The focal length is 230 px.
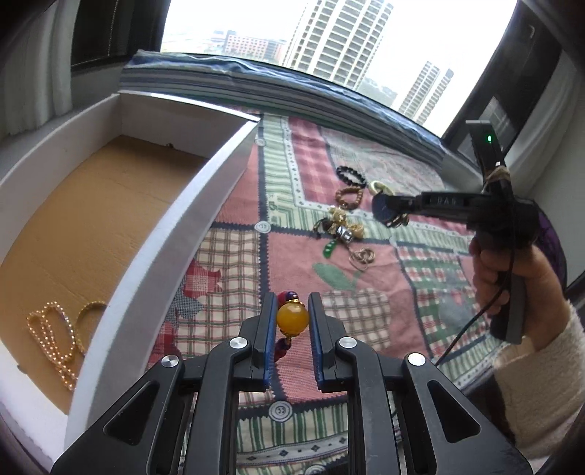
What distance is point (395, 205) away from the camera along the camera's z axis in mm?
246

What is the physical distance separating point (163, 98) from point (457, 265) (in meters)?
0.717

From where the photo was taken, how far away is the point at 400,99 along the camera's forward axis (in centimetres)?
69.5

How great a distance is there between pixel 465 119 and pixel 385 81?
0.488m

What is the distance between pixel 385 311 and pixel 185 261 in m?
0.273

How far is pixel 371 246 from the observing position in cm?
37.1

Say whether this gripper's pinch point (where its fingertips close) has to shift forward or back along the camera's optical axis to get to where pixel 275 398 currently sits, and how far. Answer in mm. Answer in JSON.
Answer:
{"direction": "forward", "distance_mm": 51}

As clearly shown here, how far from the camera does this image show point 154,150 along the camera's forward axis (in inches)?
13.38

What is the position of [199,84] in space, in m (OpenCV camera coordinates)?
(-0.249, -0.429, 0.470)

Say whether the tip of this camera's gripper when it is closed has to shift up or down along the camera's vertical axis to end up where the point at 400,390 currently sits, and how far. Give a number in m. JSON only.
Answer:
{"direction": "down", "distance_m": 0.017}

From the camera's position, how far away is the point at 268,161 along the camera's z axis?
423mm

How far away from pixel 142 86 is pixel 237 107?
1.003 ft

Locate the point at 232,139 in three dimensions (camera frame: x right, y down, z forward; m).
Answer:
(-0.074, -0.131, 0.260)

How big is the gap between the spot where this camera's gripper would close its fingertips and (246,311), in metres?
0.119

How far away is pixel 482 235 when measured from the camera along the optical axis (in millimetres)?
158

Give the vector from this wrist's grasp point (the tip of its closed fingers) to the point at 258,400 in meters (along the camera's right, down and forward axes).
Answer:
(-0.030, 0.117, 0.045)

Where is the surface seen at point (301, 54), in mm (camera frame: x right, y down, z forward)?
(36, -626, 562)

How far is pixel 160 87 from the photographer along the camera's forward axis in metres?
0.441

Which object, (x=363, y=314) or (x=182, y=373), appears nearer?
(x=182, y=373)

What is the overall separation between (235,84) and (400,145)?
23.00 inches

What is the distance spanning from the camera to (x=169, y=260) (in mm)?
174

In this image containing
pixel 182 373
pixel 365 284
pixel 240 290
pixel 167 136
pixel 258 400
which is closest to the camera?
pixel 182 373

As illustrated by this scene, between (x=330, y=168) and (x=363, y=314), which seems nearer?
(x=363, y=314)

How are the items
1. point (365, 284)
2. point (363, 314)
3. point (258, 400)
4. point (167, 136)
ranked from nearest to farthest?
point (258, 400), point (363, 314), point (365, 284), point (167, 136)

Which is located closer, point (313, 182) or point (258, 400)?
point (258, 400)

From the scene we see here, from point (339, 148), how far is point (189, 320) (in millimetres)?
530

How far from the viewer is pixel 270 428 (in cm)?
16.0
